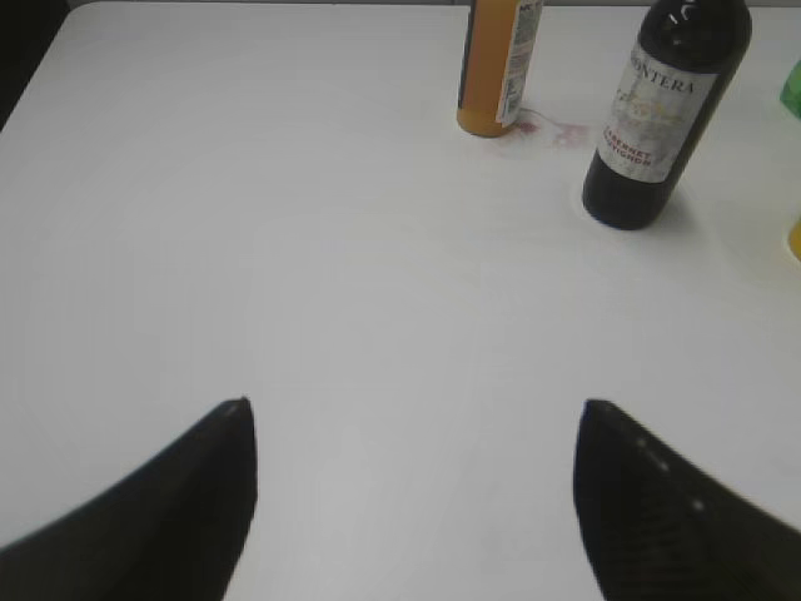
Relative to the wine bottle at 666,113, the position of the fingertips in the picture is lower.
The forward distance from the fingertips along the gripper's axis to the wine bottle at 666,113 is 11 in.
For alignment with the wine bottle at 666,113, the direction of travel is right.
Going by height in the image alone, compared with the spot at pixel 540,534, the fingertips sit higher.
